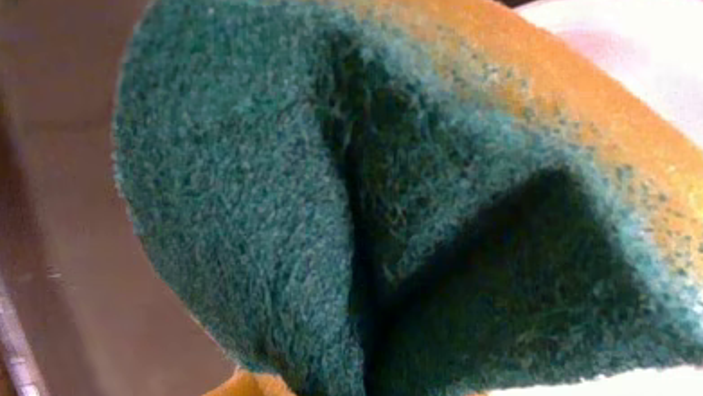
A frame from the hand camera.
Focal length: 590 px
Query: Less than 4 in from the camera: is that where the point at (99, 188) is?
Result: no
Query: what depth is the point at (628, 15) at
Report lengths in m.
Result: 0.168 m from the camera.
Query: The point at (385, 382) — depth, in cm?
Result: The depth is 8.0 cm.
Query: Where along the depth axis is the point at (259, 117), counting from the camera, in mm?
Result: Roughly 72 mm.
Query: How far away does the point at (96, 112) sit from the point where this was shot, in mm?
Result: I'd say 163 mm.
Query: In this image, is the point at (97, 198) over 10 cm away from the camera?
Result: yes
